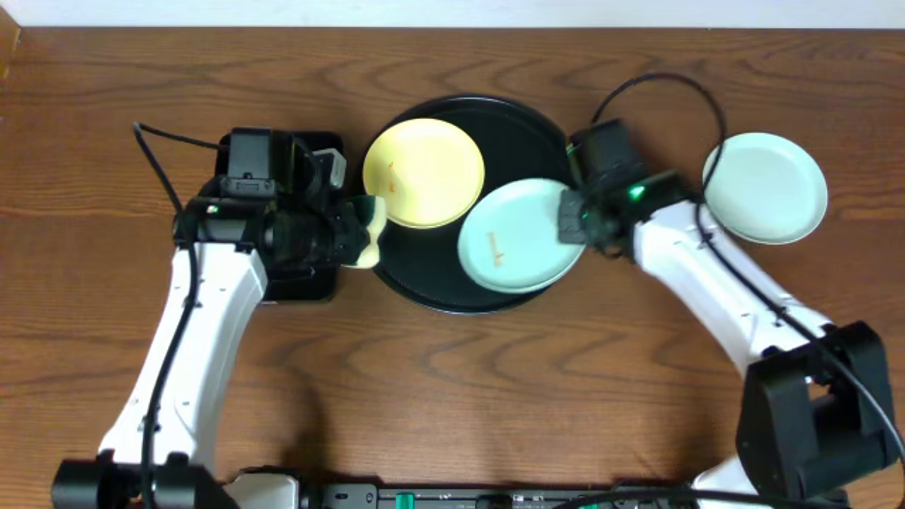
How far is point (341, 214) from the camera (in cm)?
69.4
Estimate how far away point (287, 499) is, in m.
0.660
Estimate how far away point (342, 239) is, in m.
0.693
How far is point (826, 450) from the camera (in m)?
0.453
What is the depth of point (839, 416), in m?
0.465
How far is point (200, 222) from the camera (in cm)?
53.0
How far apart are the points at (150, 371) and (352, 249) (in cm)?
28.0
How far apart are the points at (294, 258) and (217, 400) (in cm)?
22.1
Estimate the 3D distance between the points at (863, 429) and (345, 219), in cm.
49.5
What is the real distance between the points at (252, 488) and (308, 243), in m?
0.241
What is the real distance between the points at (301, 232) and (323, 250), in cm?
4.9
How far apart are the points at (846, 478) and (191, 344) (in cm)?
47.3
